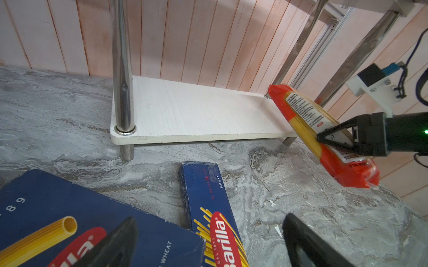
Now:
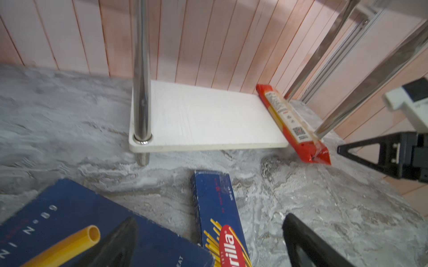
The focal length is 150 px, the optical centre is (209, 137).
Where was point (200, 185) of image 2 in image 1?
[188, 175]
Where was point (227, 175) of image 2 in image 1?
[216, 165]
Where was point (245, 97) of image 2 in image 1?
[232, 92]
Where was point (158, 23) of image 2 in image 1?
[139, 21]
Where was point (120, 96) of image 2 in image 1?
[101, 93]
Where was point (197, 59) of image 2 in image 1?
[181, 58]
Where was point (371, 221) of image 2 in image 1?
[354, 204]
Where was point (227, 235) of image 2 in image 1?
[218, 222]
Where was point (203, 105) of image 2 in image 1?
[189, 99]
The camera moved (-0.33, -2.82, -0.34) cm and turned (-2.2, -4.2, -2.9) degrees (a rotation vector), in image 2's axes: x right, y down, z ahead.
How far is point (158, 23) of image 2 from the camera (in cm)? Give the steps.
Same point in image 1: (139, 21)
Lens distortion: small, but non-square pixels can throw off triangulation
Estimated depth ~ 41.8 cm
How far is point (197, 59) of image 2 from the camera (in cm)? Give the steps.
Same point in image 1: (181, 58)
Lens distortion: small
With the camera's turn undone = (181, 58) rotated by (2.2, 4.2, 2.9) degrees = (196, 50)
Parallax in y = 50 - 59 = -9 px, too small to triangulate
Estimated depth ~ 51.8 cm
